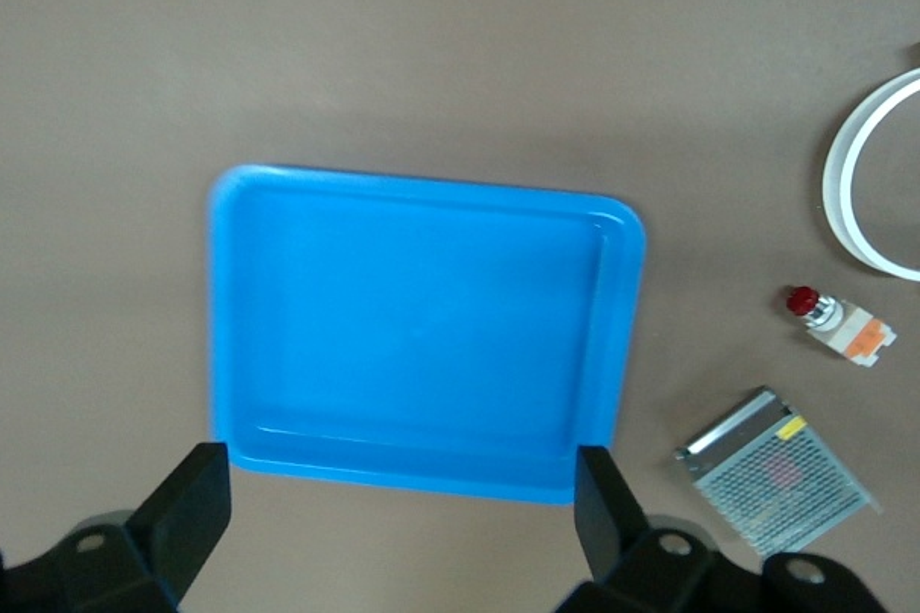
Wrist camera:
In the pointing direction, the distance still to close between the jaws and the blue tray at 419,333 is 33 cm.
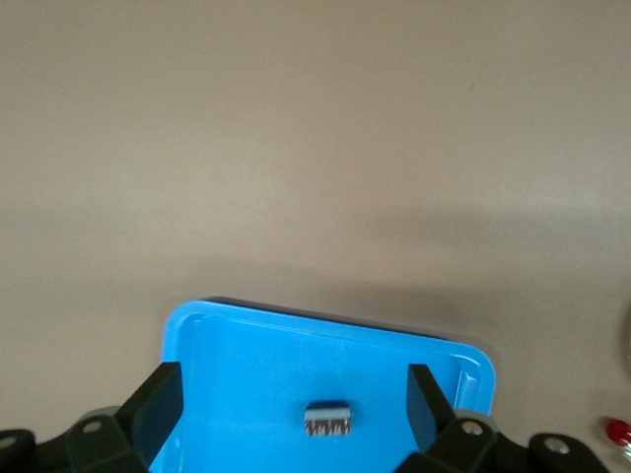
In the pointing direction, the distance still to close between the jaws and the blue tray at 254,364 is 24 cm.
